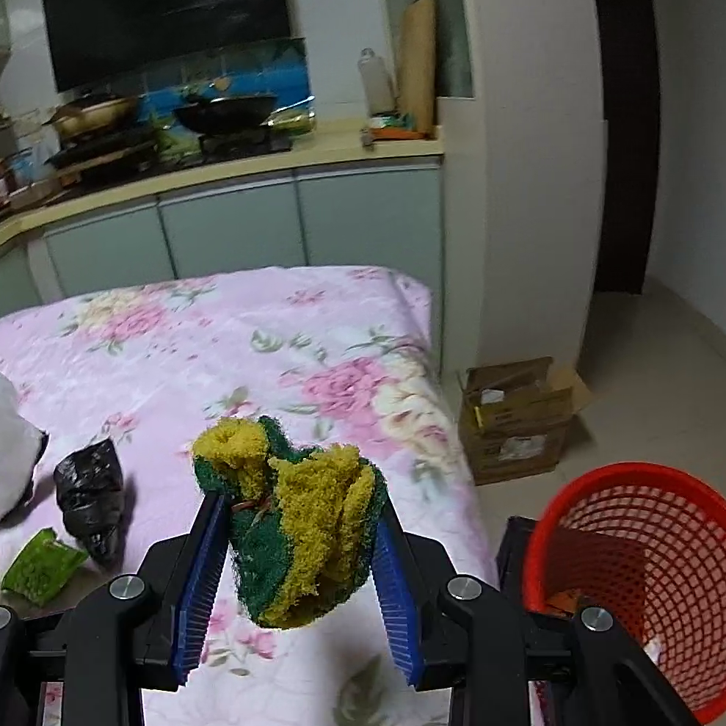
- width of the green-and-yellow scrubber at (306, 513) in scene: 1.6 inches
